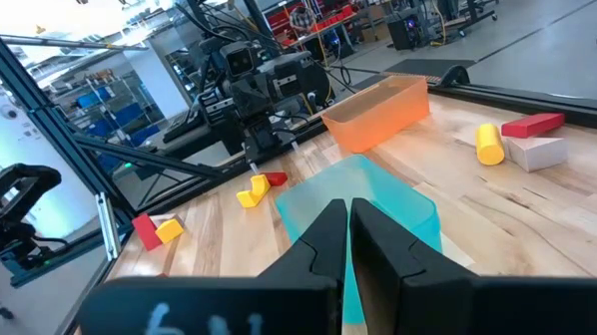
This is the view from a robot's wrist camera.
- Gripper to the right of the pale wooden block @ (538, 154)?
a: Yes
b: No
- b: No
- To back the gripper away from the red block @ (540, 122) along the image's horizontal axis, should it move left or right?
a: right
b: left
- b: left
